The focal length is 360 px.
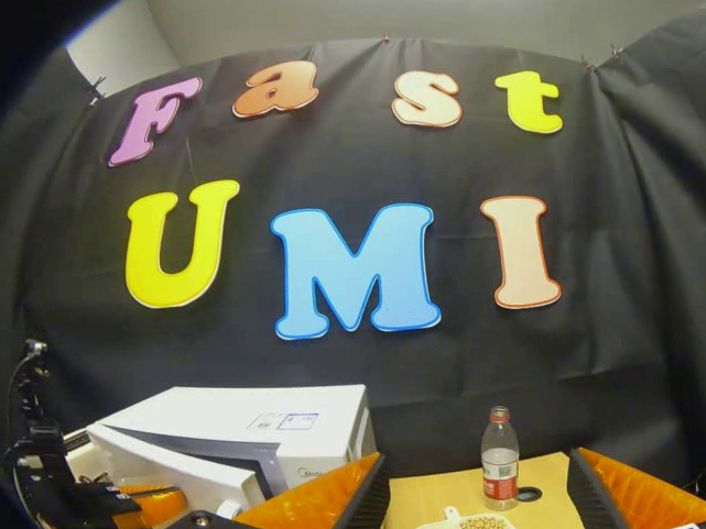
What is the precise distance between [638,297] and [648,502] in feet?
2.69

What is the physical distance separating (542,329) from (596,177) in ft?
1.65

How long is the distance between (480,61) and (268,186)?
2.493 feet

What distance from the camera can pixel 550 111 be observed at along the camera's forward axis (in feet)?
2.72

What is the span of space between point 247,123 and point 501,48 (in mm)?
831

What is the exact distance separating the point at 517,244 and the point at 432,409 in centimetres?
45.3

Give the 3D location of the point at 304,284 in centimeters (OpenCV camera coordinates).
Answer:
(-10.2, 4.4, 73.1)

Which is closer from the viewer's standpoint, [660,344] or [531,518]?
[531,518]

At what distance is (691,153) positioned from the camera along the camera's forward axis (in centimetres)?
51.6

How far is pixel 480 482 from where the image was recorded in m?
0.50

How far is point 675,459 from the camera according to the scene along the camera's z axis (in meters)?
0.46

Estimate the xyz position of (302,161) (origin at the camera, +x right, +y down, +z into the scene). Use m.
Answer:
(-0.133, -0.273, 0.803)

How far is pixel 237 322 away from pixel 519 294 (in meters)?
0.61

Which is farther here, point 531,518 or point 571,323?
point 571,323

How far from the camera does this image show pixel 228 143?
0.82 metres

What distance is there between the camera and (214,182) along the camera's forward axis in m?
0.80

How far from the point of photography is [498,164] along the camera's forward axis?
2.579 feet

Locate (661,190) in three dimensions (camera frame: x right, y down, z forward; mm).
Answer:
(736, -252, 619)

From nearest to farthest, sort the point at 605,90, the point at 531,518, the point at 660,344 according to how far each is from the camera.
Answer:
the point at 531,518 < the point at 660,344 < the point at 605,90

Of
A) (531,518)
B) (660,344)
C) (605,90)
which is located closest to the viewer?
(531,518)

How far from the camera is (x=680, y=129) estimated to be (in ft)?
1.77

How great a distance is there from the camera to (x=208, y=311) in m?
0.73
